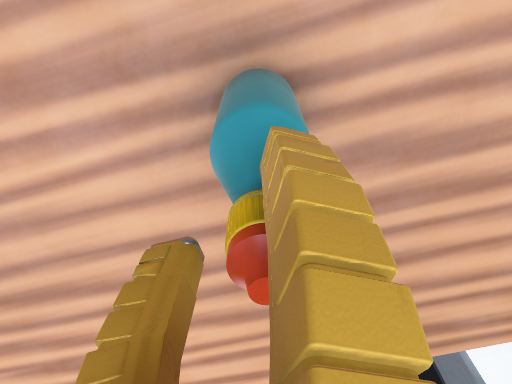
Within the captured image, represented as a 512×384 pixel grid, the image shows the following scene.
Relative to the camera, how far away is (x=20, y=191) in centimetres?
29.5

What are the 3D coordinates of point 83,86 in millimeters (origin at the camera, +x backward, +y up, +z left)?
(-253, 78, 128)

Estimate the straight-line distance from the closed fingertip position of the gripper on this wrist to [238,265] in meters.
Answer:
0.035

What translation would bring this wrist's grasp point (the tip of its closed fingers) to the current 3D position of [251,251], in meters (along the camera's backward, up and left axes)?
(0.036, 0.001, 0.003)

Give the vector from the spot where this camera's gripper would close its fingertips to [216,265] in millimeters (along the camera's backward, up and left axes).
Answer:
(-198, -54, 41)

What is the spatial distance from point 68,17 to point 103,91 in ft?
0.167

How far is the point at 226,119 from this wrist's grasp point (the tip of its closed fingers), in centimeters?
6.6

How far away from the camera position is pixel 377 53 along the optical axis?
246mm

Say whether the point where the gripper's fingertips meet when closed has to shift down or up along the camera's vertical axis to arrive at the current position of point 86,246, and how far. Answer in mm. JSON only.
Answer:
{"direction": "down", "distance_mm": 33}

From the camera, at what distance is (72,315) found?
36.8cm

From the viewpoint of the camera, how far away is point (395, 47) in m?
0.244

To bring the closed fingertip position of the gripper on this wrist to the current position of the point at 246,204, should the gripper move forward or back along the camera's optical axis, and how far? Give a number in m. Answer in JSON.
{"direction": "back", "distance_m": 0.021}

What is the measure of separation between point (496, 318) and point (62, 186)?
0.468 metres

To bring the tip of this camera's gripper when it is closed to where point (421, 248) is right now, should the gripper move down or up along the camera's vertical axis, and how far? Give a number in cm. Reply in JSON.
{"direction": "down", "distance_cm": 3.6}

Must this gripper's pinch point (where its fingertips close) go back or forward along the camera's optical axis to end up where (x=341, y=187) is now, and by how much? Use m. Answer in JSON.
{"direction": "back", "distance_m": 0.068}

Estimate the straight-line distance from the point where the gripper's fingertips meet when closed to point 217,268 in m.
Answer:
0.212

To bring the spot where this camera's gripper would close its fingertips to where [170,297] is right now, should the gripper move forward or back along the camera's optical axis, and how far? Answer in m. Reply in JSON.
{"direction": "back", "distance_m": 0.026}

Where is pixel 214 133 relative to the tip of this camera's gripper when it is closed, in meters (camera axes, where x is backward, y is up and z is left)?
(-0.036, 0.049, 0.023)

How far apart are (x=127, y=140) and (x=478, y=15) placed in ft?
0.890

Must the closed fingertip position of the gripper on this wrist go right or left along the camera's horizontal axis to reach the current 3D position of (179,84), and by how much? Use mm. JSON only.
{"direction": "left", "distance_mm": 58}
